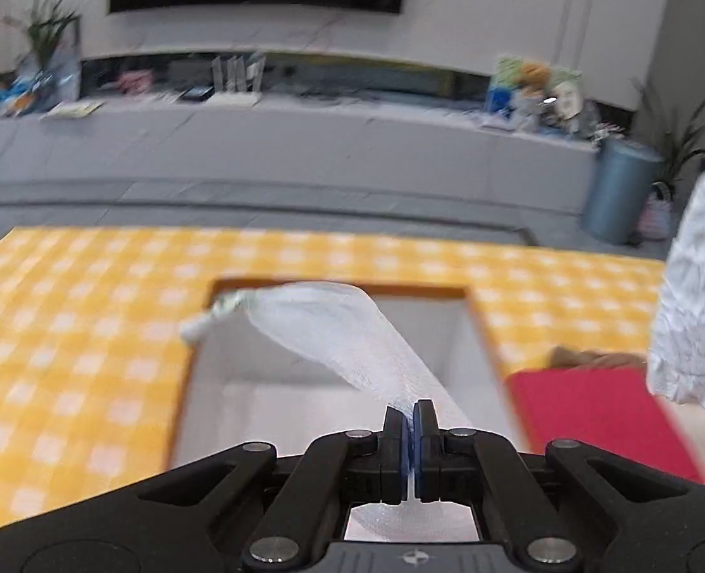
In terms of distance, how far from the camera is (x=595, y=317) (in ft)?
1.751

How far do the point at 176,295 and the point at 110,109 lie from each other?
146.5 centimetres

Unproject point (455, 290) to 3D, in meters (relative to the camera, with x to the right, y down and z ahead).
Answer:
(0.081, 0.003, 0.366)

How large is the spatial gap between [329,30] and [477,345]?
5.485 ft

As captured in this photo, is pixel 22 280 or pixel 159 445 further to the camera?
pixel 22 280

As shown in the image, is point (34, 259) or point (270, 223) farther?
point (270, 223)

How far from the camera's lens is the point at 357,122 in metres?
1.614

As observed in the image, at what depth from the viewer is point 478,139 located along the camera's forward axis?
164.3 cm

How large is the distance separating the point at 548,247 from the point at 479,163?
0.415 m

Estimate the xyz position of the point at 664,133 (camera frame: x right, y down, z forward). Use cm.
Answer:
(142.2, -73.3, 176.5)

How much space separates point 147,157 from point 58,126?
437mm

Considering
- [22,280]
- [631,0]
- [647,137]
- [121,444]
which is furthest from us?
[647,137]

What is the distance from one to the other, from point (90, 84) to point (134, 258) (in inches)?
66.45

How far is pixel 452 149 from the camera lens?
65.65 inches

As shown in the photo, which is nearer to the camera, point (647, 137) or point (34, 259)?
point (34, 259)

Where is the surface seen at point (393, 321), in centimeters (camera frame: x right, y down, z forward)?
(3.3, 2.9, 38.2)

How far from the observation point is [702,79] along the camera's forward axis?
1.635 meters

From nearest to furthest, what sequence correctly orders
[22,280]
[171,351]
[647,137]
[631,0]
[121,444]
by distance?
[121,444] → [171,351] → [22,280] → [631,0] → [647,137]

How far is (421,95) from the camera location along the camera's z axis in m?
1.797

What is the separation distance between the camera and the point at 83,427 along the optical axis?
1.133 ft

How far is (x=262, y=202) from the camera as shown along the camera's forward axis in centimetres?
161.1

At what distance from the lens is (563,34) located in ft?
5.252

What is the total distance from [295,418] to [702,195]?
331 mm
